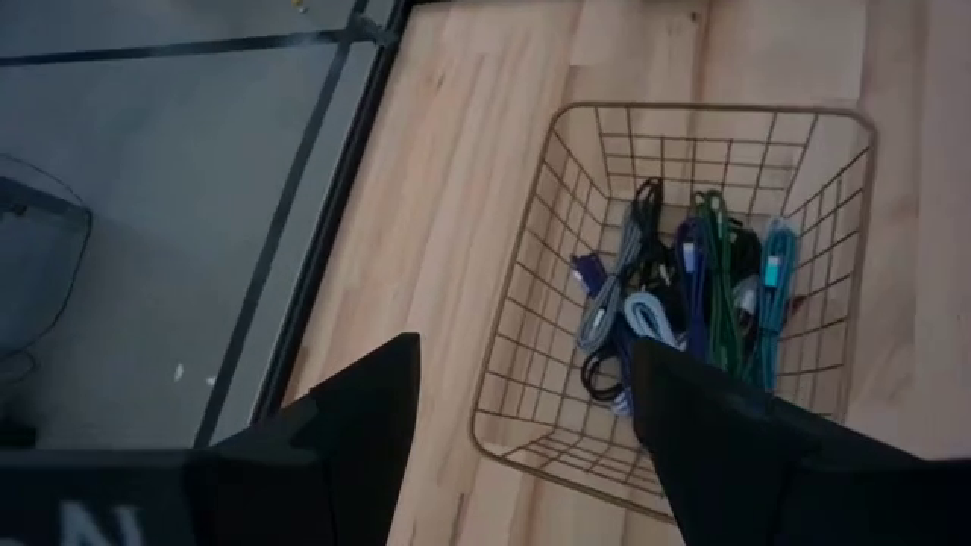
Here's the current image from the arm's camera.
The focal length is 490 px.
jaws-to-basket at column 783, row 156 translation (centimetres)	25.9 to the right, then 0.7 up, then 36.3 forward
